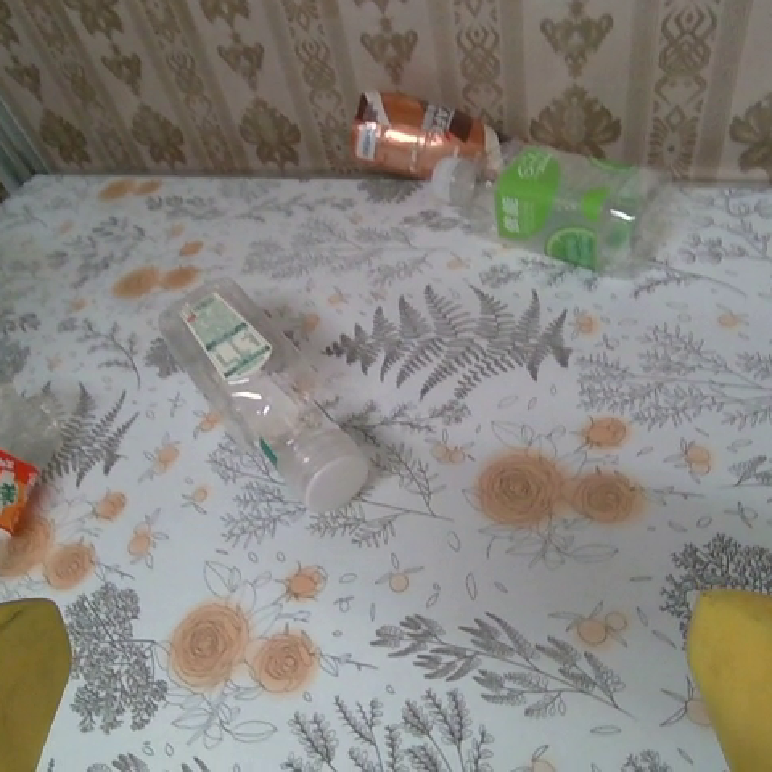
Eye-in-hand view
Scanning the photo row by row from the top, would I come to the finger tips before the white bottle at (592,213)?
no

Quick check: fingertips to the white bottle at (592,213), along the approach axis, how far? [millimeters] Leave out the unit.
310

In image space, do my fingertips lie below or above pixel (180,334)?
below

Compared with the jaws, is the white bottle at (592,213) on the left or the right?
right

